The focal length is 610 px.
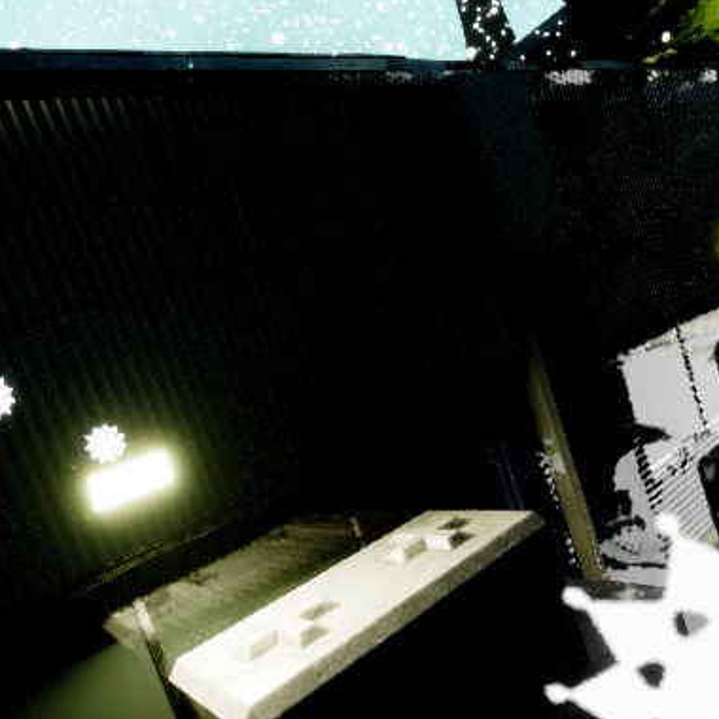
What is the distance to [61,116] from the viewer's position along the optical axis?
342cm

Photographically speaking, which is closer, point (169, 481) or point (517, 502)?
point (169, 481)

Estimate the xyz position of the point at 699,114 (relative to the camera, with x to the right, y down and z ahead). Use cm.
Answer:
(421, -296, 810)

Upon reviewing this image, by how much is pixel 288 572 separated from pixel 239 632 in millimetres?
822

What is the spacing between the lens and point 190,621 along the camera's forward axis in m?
3.32

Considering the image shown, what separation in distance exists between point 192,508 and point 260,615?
77cm

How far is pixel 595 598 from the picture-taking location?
4.06 meters

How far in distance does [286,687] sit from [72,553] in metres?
1.39

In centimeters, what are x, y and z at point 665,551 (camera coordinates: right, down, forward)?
(310, 199, 604)

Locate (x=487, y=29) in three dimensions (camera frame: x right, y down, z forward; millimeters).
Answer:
(8409, -21577, 43836)

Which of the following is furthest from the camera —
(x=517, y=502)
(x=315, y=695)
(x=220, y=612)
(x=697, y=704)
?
(x=517, y=502)

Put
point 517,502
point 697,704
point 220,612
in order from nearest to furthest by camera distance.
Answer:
point 697,704 → point 220,612 → point 517,502

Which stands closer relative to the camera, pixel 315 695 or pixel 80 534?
pixel 315 695

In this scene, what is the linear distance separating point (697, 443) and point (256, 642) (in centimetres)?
596

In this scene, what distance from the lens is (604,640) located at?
3565 mm

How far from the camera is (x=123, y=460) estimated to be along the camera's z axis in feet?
9.90

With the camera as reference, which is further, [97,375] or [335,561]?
[335,561]

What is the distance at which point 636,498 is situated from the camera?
218 inches

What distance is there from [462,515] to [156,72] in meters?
3.08

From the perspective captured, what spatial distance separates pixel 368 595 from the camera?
2.89 m

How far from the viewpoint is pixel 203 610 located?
11.1ft

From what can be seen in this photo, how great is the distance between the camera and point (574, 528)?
519 cm

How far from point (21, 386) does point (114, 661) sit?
5.02 ft
